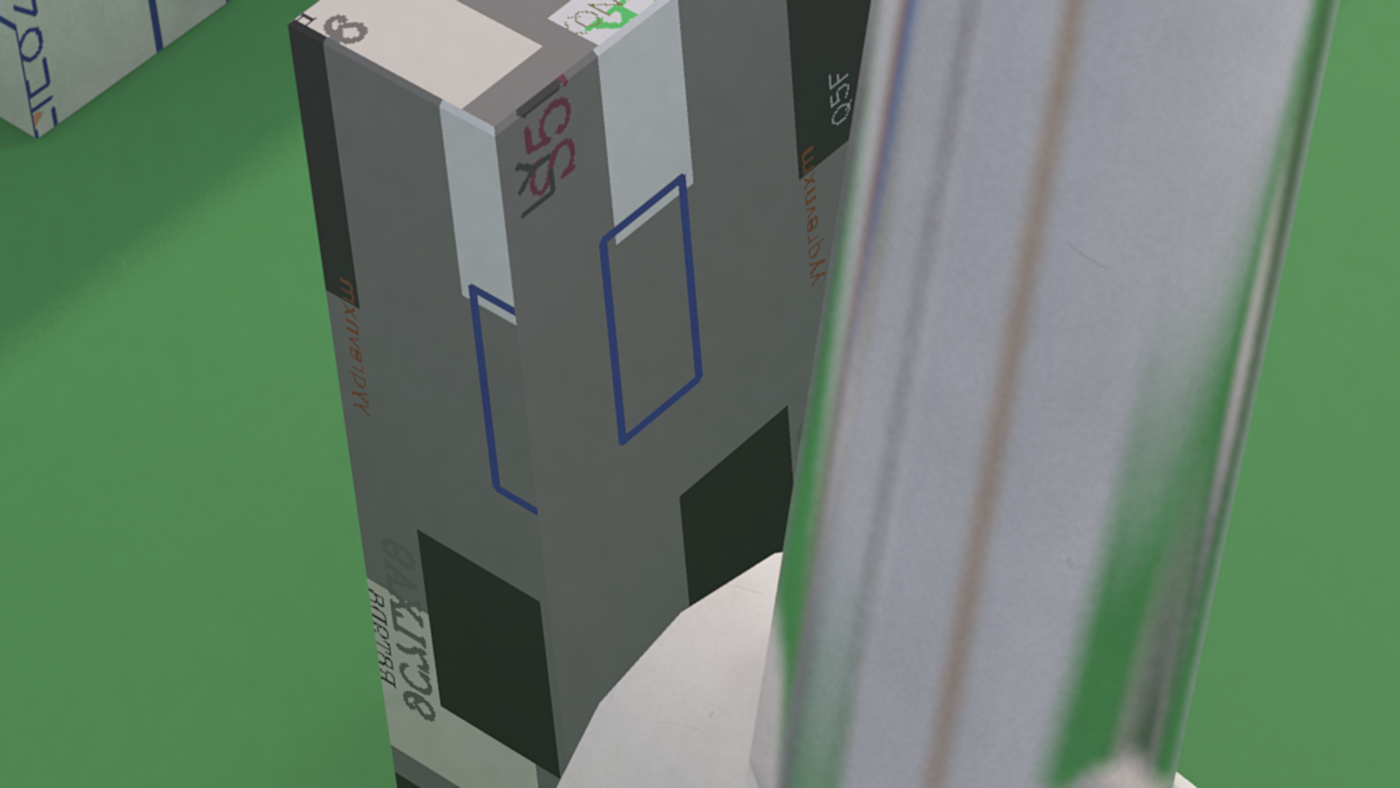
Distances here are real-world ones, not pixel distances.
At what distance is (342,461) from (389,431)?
0.474 ft

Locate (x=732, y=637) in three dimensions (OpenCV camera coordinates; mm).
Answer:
(4, 31, 782)

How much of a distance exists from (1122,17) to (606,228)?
0.178m

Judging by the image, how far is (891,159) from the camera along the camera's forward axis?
70.6 cm

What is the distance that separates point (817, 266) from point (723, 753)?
0.138 m

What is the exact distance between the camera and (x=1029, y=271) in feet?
2.300

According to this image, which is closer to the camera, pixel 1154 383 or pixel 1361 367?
pixel 1154 383

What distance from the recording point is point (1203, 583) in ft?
2.438

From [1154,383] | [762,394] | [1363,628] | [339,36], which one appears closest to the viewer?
[1154,383]

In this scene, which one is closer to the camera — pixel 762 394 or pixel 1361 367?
pixel 762 394

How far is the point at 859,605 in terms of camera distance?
2.418 feet

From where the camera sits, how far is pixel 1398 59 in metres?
1.082

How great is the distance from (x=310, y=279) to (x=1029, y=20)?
38.9 cm

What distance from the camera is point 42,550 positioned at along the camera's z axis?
3.323 ft

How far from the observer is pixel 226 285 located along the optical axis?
1058mm

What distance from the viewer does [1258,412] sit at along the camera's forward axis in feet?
3.341

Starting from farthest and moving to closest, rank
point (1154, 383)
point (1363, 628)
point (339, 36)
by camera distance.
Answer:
point (1363, 628) → point (339, 36) → point (1154, 383)

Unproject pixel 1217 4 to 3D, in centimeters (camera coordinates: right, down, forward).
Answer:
(5.8, -4.4, 68.1)

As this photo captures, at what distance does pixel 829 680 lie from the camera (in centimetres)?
74.6

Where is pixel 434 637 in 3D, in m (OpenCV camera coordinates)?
(-0.040, 0.036, 0.906)

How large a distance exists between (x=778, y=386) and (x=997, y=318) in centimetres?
19.6

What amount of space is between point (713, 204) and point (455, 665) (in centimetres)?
8.8
